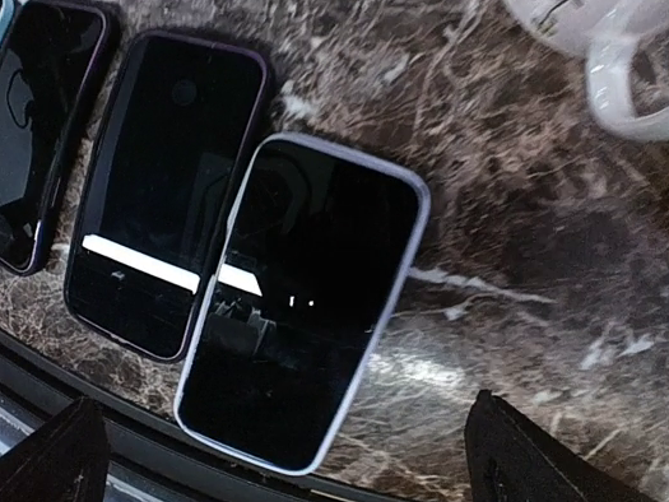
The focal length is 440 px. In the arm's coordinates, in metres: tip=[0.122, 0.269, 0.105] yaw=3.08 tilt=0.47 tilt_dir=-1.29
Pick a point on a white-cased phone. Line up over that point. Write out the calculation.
White-cased phone: at (305, 296)
Where the gripper would land: (322, 332)
Gap right in the image ≈ -0.008 m
Gap up in the image ≈ 0.016 m
Image right, in the arm's axes = (cos(yaw), sin(yaw)) = (cos(3.08), sin(3.08)) = (-0.998, 0.062)
Image up, in the arm's axes = (-sin(yaw), cos(yaw)) = (-0.062, -0.998)
Move = gap right * image right + gap up * image up = -0.008 * (-0.998, 0.062) + 0.016 * (-0.062, -0.998) = (0.007, -0.016) m
Target = tip + move = (0.122, 0.269) + (0.007, -0.016) = (0.129, 0.253) m
Distance to move = sqrt(0.007^2 + (-0.016)^2) = 0.017 m
Lined up before the move (within 0.02 m)? 0.017 < 0.02, so yes
